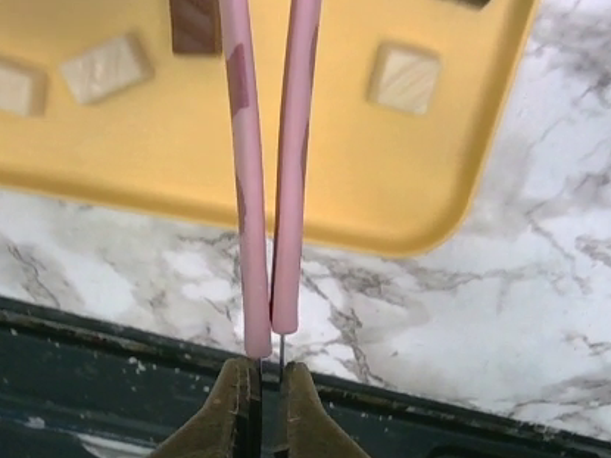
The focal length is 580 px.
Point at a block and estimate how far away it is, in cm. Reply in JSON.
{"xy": [407, 69], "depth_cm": 24.4}
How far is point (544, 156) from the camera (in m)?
0.277
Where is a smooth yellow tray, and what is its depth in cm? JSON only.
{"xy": [390, 173], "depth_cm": 27.9}
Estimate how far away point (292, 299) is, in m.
0.133
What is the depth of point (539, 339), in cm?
32.4
